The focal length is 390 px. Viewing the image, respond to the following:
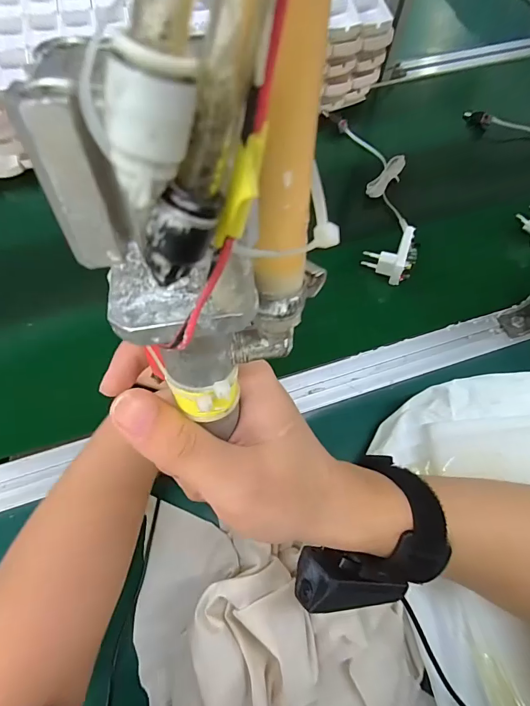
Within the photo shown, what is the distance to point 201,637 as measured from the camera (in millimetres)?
252

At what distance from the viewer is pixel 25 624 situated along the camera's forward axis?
0.204m

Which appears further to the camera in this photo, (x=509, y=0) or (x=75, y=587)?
(x=509, y=0)

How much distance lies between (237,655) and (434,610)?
150mm

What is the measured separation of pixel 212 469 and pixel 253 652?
0.187 meters

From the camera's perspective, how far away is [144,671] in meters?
0.288

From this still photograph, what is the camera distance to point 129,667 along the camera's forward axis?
0.285 metres

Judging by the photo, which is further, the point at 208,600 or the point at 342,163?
the point at 342,163

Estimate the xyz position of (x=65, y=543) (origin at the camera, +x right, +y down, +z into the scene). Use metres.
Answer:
(-0.118, 0.113, 0.228)

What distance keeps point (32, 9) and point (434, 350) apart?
652mm

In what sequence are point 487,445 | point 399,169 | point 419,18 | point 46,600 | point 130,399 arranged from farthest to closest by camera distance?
point 419,18
point 399,169
point 487,445
point 46,600
point 130,399

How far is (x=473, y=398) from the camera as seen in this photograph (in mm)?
340

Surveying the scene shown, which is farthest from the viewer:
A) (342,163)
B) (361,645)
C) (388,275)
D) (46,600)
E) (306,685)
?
(342,163)

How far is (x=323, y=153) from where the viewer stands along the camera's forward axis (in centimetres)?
57.4

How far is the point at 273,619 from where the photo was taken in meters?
0.254

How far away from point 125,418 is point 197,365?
1.45 inches

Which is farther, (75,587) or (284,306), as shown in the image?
(75,587)

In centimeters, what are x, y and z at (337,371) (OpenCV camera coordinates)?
(7.4, 1.9, 39.5)

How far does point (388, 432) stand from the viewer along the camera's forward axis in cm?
34.2

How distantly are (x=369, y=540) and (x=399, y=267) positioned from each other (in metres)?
0.314

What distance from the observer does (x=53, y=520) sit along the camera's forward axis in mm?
230

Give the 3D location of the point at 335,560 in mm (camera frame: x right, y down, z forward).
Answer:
(41, 120, 224)

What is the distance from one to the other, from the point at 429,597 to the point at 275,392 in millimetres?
241
